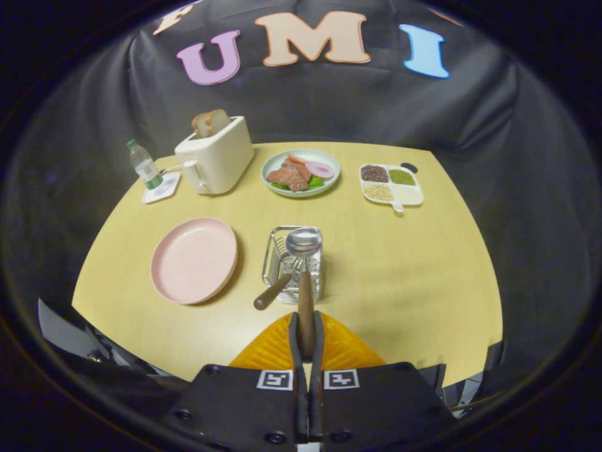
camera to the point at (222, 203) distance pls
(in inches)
19.9 in
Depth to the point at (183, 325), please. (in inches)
11.6 in
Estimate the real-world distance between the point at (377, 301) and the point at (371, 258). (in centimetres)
9.6 cm
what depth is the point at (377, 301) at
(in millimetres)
309 mm
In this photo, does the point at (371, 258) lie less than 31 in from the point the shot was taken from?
yes
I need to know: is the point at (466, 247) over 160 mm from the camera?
yes
